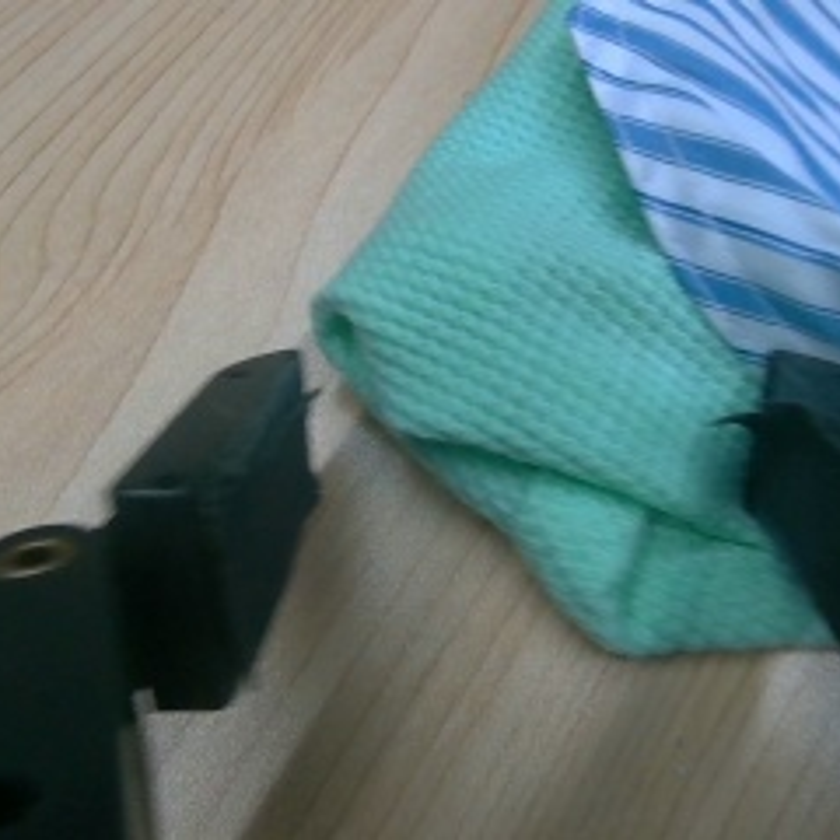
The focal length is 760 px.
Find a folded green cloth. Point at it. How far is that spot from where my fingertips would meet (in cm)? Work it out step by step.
Where the fingertips would meet: pixel (547, 434), depth ≈ 11.2 cm
Folded green cloth: pixel (526, 369), depth ≈ 9.1 cm
Forward = object depth - fingertip depth = 9.1 - 11.2 = -2.1 cm
Right of the fingertips ≈ -0.4 cm
Down from the fingertips ≈ -0.8 cm
Distance = √(forward² + right² + down²) = √((-2.1)² + (-0.4)² + (-0.8)²) = 2.3 cm
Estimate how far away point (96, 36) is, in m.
0.146
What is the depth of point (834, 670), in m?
0.097
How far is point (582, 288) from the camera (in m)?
0.093
